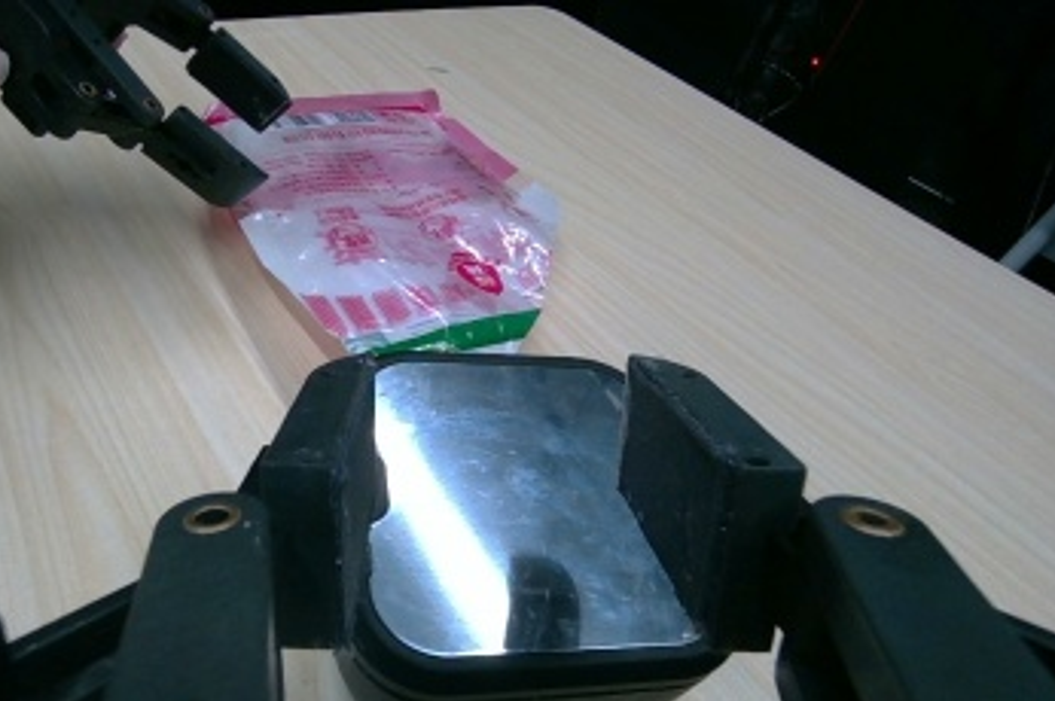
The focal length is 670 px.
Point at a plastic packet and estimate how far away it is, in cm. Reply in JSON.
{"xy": [397, 224], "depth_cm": 29.1}
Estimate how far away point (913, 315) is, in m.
0.368
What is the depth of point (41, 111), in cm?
21.5
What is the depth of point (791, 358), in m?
0.320
